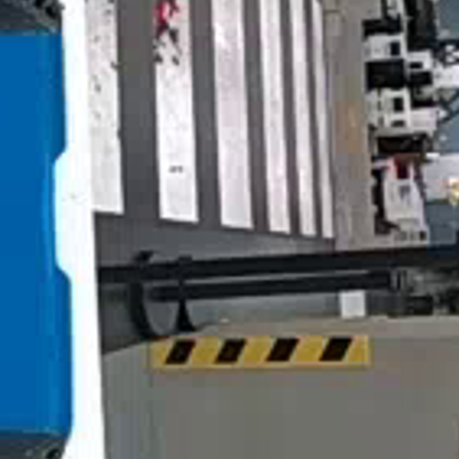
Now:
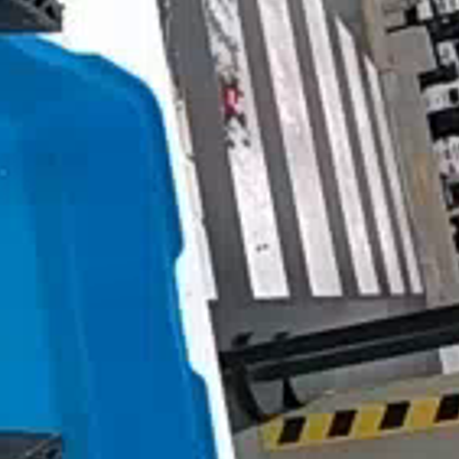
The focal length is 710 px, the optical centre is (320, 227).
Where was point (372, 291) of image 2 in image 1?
[283, 229]
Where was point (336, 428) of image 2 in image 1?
[225, 355]
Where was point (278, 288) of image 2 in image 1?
[187, 211]
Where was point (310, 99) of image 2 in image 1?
[249, 26]
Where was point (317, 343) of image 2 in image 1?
[217, 270]
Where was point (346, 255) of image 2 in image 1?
[262, 190]
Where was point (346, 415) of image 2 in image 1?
[236, 343]
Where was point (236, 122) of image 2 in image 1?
[167, 37]
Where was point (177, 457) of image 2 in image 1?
[30, 348]
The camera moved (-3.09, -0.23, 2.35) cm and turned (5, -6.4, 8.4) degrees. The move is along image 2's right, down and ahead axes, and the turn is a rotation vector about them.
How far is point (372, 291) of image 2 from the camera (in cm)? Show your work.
Match in image 1: (283, 229)
Lens distortion: small
Without the rotation = (283, 229) rotated by (-5, 6.4, -8.4) degrees = (367, 291)
Disparity in x = 367 - 372 = -5 px, too small to triangulate
Depth ≈ 464.4 cm
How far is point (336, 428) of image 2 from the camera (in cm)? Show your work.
Match in image 1: (225, 355)
Lens distortion: small
Without the rotation = (225, 355) rotated by (-5, 6.4, -8.4) degrees = (328, 426)
Disparity in x = 328 - 336 = -8 px, too small to triangulate
Depth ≈ 247.9 cm
